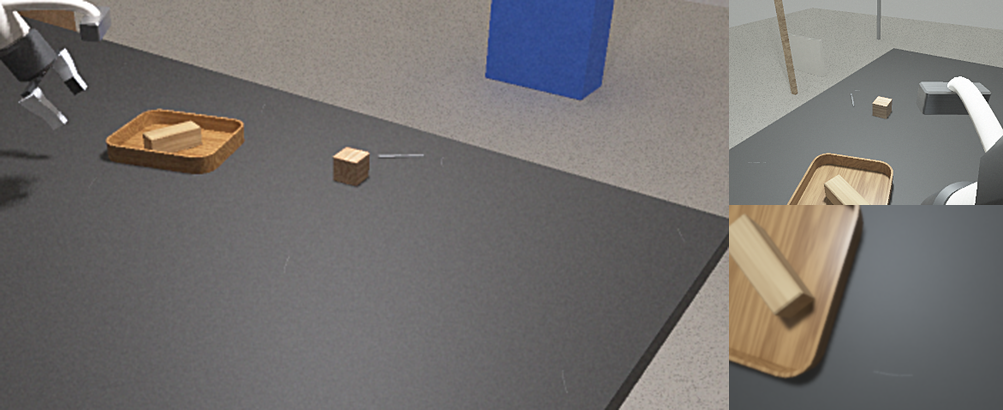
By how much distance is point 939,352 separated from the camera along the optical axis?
0.187m

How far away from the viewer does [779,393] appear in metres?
0.201

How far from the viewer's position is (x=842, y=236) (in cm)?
20.9

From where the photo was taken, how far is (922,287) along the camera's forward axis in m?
0.197

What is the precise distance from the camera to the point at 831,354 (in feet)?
0.655

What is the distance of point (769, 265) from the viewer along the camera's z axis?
18.3 cm
